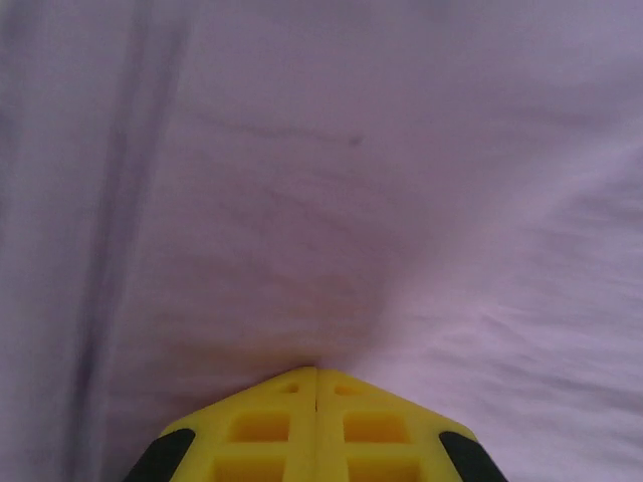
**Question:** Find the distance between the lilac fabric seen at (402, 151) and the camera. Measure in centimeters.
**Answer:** 11.7 cm

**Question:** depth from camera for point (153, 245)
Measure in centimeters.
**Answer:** 10.4 cm

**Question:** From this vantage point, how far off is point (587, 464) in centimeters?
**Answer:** 15.2 cm

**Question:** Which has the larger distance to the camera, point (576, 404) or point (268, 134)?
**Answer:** point (576, 404)

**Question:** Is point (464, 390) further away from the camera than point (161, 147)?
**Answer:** yes

